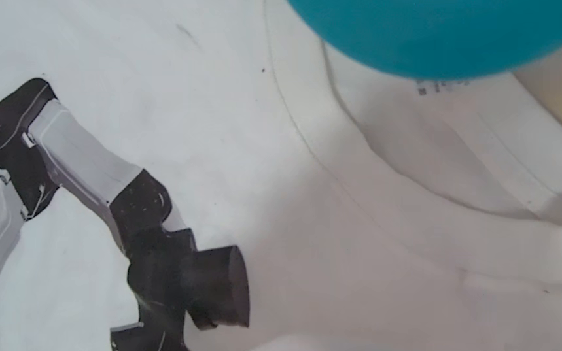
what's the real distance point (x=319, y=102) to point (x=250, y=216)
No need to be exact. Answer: 6 cm.
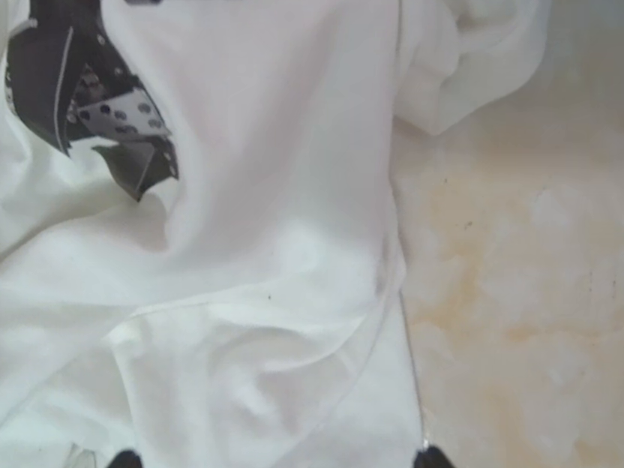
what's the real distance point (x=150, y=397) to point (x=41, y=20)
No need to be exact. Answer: 14 cm.
